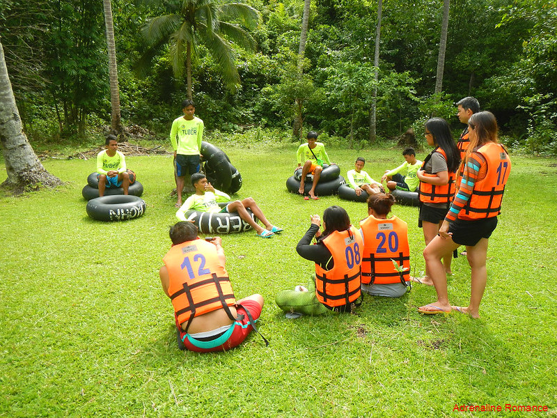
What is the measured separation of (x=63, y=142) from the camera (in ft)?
54.2

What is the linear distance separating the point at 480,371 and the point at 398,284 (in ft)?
3.86

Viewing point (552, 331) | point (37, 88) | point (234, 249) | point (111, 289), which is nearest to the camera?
point (552, 331)

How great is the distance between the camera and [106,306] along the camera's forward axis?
3.97m

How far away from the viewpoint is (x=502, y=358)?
3.08 m

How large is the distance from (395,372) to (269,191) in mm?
6595

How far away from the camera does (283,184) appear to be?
9.91 metres

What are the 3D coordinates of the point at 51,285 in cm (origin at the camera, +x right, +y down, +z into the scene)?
(-273, 92, 442)

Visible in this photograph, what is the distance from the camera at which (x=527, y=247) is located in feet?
18.0

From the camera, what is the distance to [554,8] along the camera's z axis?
10.1 m

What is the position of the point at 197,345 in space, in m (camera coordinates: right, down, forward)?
(-0.68, 1.15, 3.10)

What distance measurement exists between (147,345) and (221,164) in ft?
17.3

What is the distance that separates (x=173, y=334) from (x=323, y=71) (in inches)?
751

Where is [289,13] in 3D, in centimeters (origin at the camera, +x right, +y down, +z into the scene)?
(79, -1421, 2677)

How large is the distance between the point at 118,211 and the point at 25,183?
380 cm

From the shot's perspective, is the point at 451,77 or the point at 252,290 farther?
the point at 451,77

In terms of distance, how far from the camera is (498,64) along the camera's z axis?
20141 mm

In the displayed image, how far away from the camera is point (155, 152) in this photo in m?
16.1

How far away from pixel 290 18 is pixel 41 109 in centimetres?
1702

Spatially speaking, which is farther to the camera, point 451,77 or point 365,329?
point 451,77

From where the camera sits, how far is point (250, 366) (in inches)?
119

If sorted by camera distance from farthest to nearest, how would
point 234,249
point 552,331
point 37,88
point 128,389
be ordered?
point 37,88, point 234,249, point 552,331, point 128,389

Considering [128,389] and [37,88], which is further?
[37,88]
